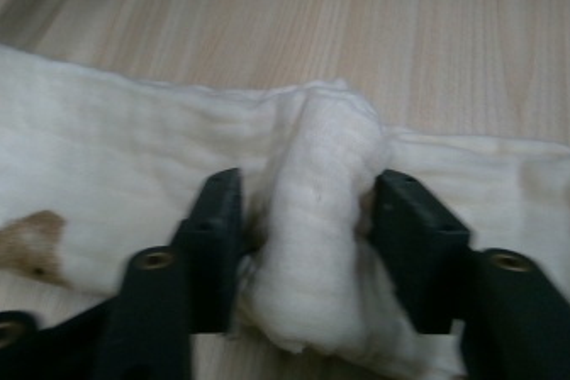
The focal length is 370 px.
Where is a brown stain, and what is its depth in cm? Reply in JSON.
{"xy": [22, 238], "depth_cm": 9.2}
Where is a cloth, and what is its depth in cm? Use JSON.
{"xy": [89, 167], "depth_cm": 10.1}
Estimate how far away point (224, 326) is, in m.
0.072
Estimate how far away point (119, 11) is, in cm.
15.2
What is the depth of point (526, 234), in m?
0.096
